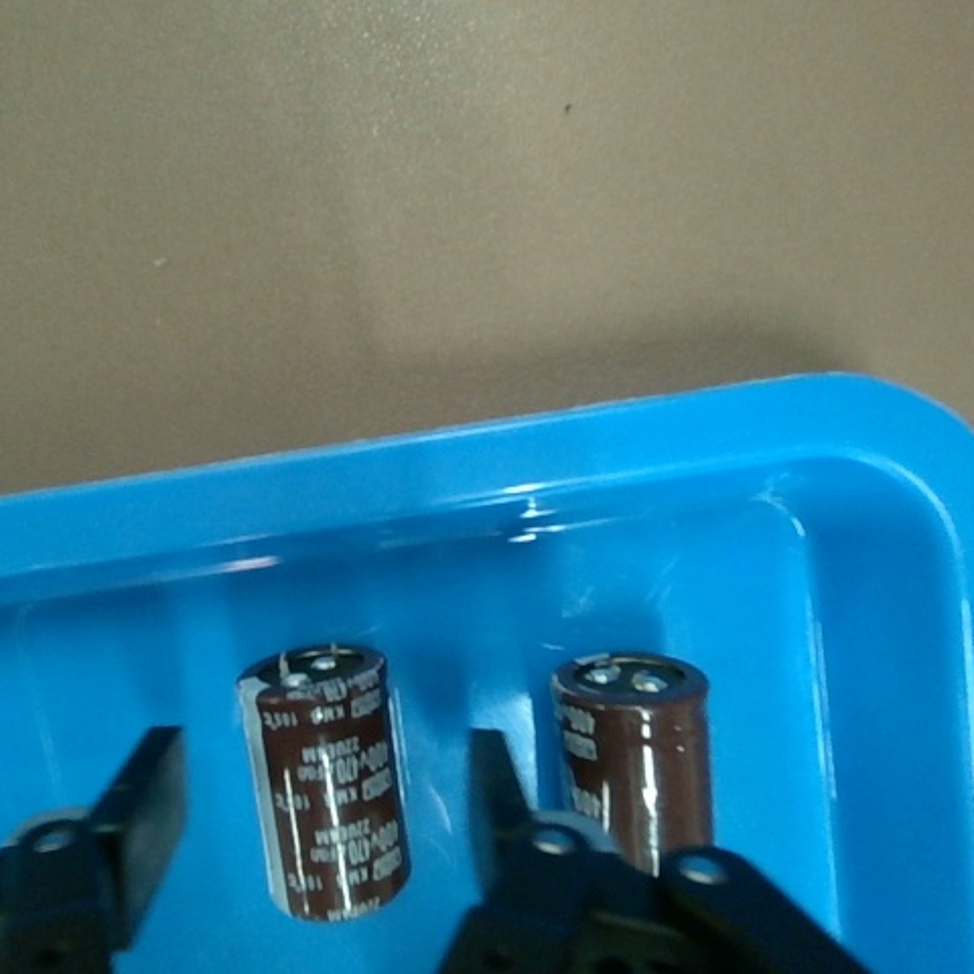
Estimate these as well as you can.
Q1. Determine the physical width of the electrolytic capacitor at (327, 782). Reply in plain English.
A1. I'd say 2.8 cm.

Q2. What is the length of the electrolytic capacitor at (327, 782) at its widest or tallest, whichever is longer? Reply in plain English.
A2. Looks like 5.3 cm.

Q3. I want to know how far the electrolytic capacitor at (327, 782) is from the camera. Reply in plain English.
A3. Somewhere near 14.5 cm.

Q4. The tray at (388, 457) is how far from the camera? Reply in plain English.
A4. Maybe 13.7 cm.

